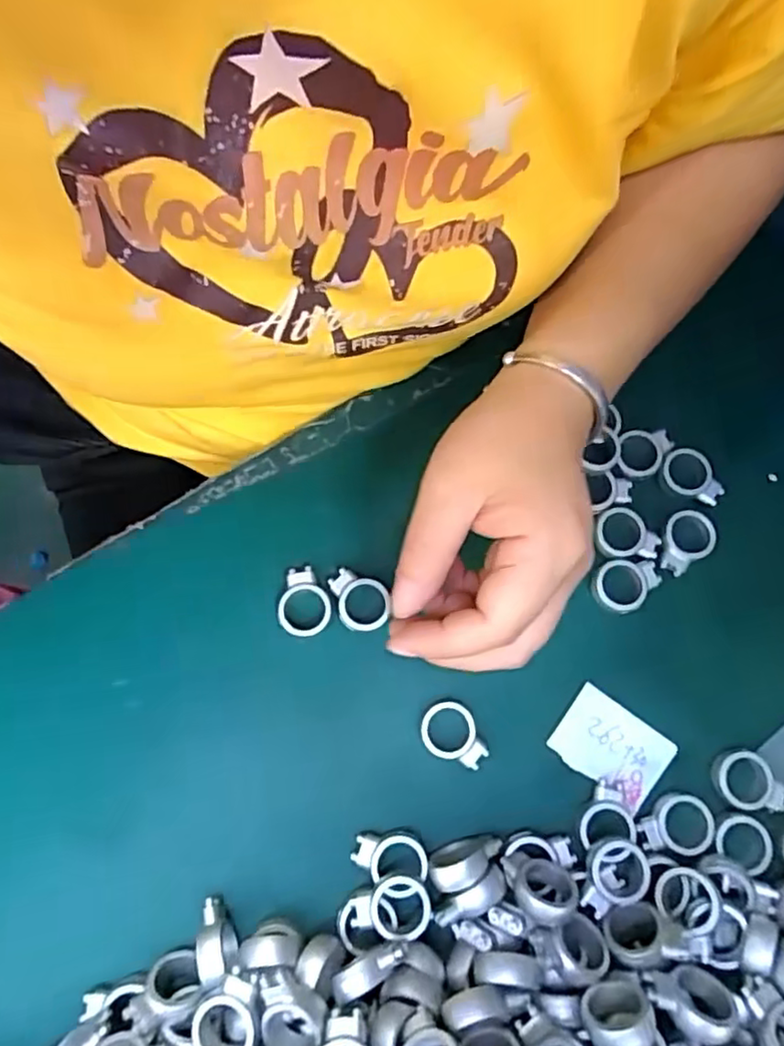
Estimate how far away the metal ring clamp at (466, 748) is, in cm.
30.5
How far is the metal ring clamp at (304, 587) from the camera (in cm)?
32.2
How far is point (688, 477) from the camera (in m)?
0.337
